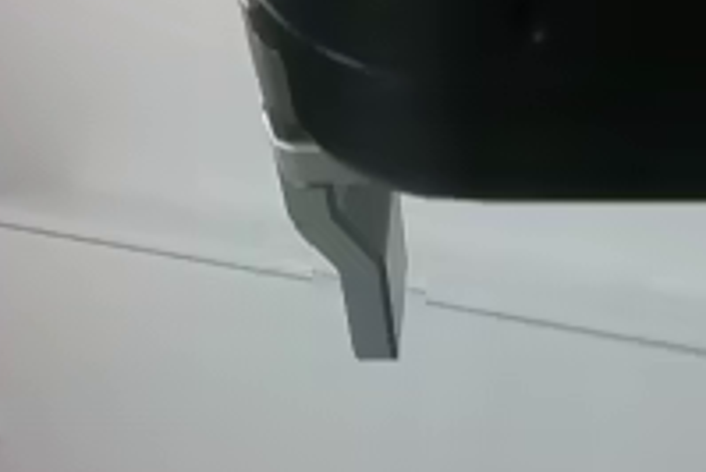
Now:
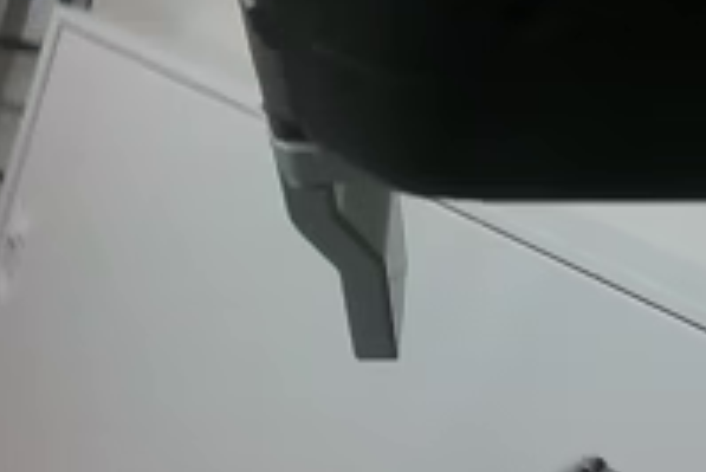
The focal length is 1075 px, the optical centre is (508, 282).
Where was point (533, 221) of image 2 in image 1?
[480, 289]
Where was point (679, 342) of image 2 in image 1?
[642, 362]
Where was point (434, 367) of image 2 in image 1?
[430, 443]
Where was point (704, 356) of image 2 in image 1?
[667, 368]
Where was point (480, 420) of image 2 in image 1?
out of view
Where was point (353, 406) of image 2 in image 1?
out of view
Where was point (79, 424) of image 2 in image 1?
out of view
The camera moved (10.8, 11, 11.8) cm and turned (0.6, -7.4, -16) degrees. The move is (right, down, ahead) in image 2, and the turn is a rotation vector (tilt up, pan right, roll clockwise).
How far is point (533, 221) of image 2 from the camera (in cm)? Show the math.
Match in image 1: (480, 289)
Lens distortion: small
Corrected for the turn = (480, 289) rotated by (-0.6, 7.4, 16) degrees = (615, 312)
Parallax in y = 312 - 221 = 91 px
Pixels from centre = 312 - 282 = 30 px
Depth = (focal length * move down - pixels from centre * move ahead) / parallax = (1075 * 11 - 30 * 11.8) / 91 = (11825 - 354) / 91 = 11471 / 91 = 126.1 cm
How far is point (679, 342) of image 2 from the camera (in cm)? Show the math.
Match in image 1: (642, 362)
Lens distortion: small
Corrected for the turn = (642, 362) rotated by (-0.6, 7.4, 16) degrees = (755, 429)
Parallax in y = 429 - 342 = 87 px
Pixels from centre = 429 - 282 = 147 px
Depth = (focal length * move down - pixels from centre * move ahead) / parallax = (1075 * 11 - 147 * 11.8) / 87 = (11825 - 1734.6) / 87 = 10090.4 / 87 = 116.0 cm
